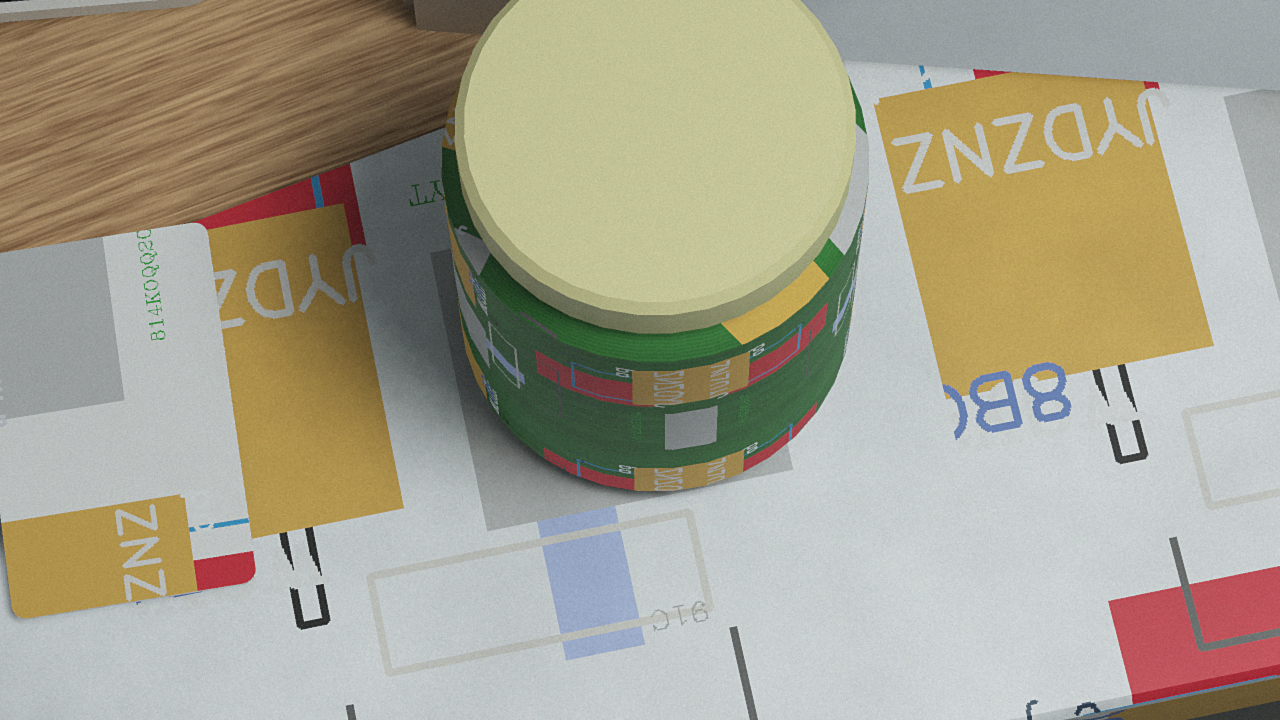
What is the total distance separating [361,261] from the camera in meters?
0.964

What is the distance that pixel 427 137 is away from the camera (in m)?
0.973

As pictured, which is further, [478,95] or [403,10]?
[403,10]

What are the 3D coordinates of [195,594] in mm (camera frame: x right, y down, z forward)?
(-98, 52, 938)

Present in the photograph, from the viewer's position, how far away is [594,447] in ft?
3.006

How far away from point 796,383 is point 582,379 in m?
0.055

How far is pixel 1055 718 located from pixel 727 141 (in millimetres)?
163

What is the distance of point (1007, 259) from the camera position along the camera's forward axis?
3.159 ft

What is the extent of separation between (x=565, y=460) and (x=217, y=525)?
0.258 feet

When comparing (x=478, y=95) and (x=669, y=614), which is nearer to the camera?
(x=478, y=95)

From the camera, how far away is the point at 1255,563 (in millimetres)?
939

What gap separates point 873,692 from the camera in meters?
0.930

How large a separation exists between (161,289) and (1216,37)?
9.56 inches

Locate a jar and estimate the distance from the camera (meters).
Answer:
(655,230), 0.844 meters

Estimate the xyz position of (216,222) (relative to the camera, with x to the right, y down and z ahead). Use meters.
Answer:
(-0.096, -0.031, 0.967)

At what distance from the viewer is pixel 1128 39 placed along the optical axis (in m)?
0.954

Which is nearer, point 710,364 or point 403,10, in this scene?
point 710,364

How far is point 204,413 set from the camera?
37.38 inches
